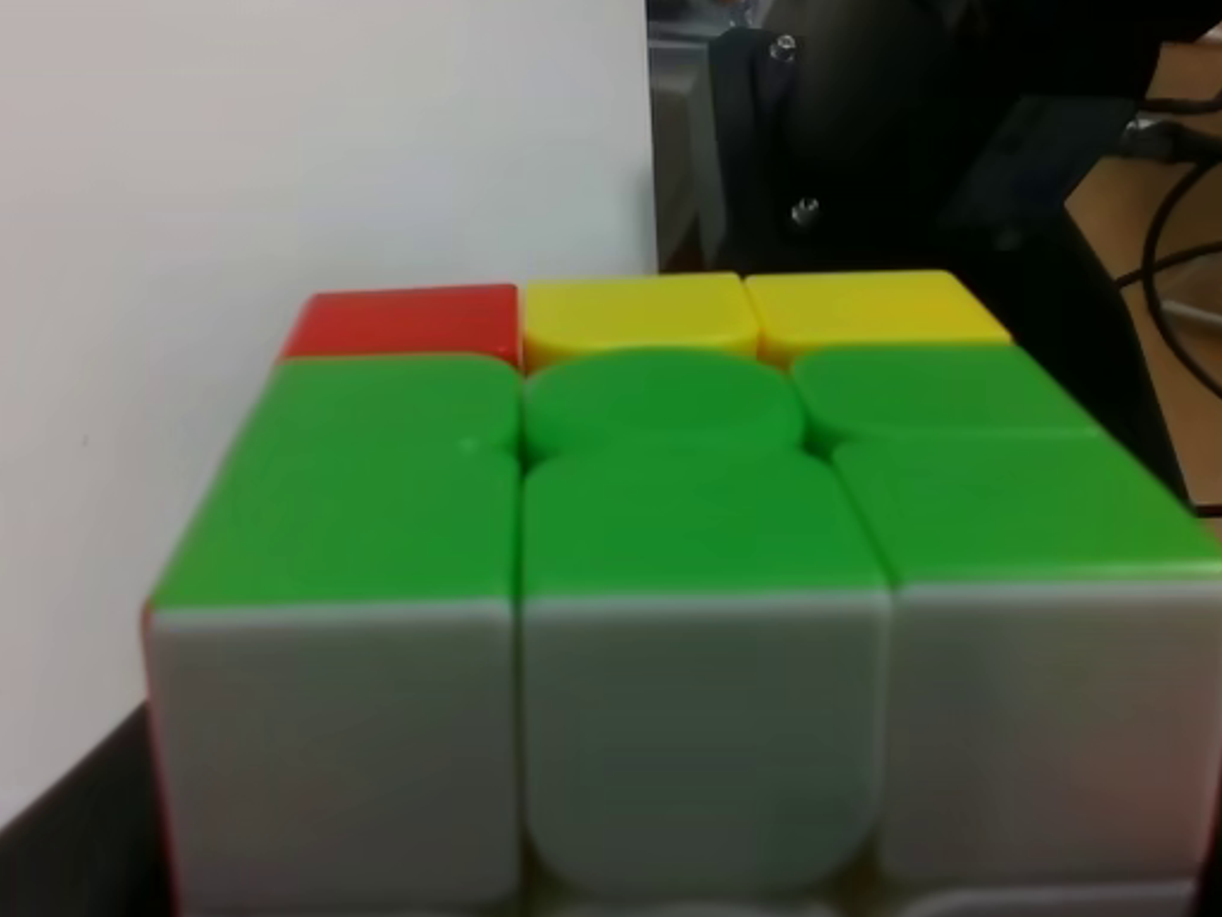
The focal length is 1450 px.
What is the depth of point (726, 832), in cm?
7.6
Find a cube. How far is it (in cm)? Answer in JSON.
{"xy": [1068, 634], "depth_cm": 7.3}
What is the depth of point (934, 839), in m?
0.078
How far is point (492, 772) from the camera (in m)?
0.075
